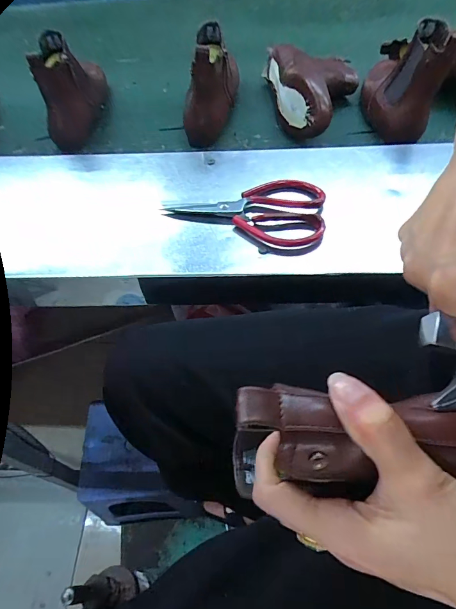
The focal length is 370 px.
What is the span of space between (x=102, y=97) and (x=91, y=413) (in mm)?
661

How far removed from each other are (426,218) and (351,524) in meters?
0.16

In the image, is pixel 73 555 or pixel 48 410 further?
pixel 48 410

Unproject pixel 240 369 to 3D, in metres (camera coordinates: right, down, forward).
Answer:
(0.014, 0.071, 0.402)

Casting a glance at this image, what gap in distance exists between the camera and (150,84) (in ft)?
2.45

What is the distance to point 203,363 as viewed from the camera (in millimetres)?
397

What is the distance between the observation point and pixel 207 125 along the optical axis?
59.2 centimetres

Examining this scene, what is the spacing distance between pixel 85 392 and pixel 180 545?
475mm

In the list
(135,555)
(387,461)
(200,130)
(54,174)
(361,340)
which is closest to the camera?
(387,461)

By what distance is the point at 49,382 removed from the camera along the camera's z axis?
3.334 ft

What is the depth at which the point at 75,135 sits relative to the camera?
595 millimetres

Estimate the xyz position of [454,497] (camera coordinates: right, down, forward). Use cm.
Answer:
(9.6, 8.2, 15.6)

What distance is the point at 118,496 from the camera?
2.509 ft

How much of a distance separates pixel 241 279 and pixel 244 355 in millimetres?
84

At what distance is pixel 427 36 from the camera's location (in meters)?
0.52

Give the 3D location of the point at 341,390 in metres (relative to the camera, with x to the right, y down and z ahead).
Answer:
(0.054, 0.040, 0.173)

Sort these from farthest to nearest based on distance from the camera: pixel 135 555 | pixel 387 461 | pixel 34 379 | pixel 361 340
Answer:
pixel 34 379, pixel 135 555, pixel 361 340, pixel 387 461

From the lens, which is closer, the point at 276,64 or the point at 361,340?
the point at 361,340

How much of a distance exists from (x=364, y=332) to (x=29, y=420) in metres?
1.02

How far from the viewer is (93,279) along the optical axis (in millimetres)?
420

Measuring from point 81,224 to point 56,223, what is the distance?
0.04m

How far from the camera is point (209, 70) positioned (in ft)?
1.66
